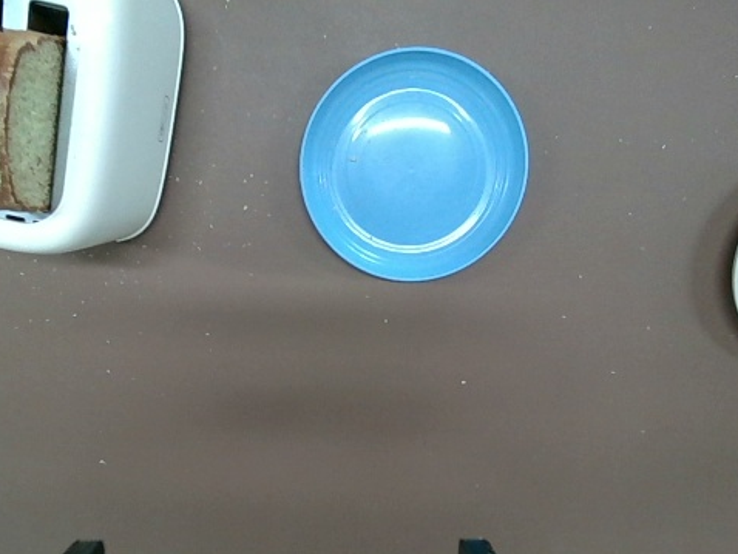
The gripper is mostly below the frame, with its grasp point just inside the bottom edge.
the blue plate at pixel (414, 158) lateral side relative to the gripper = right
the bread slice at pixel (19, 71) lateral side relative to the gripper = left
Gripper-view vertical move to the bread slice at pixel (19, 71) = up
